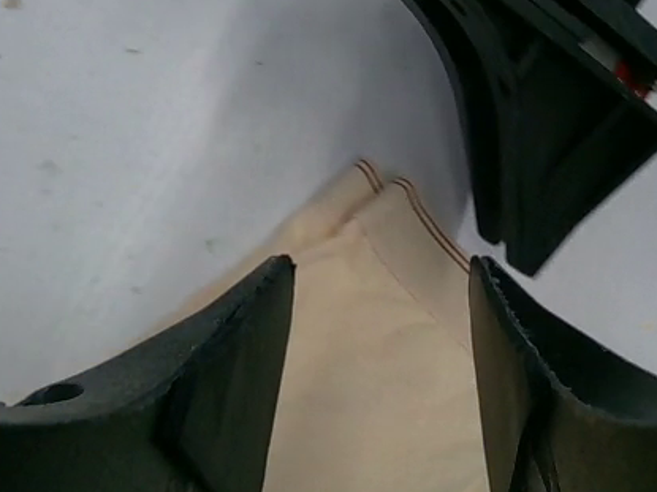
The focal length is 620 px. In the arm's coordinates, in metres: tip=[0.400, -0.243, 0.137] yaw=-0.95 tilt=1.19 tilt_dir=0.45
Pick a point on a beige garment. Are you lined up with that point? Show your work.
Beige garment: at (377, 448)
Where the gripper would land if lowered vertically: (276, 307)
Error right in the image: about 0.046 m
Error up in the image: about -0.058 m
Image right, in the arm's axes = (cos(yaw), sin(yaw)) = (cos(-0.95), sin(-0.95)) = (0.582, -0.813)
Image up, in the arm's axes = (-sin(yaw), cos(yaw)) = (0.813, 0.582)
Move = error right * image right + error up * image up = 0.046 * (0.582, -0.813) + (-0.058) * (0.813, 0.582) = (-0.020, -0.071) m
Goal = tip + move = (0.400, -0.243) + (-0.020, -0.071) = (0.380, -0.314) m
Distance to move = sqrt((-0.020)^2 + (-0.071)^2) = 0.074 m
Lined up (within 0.02 m)? 0.074 >= 0.02, so no
